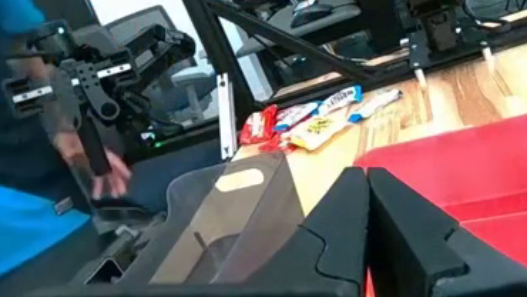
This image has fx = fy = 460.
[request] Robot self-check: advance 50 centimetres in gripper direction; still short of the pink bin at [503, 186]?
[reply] No
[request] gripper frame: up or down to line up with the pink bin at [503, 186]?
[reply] Down
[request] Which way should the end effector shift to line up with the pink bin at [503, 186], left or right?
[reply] right
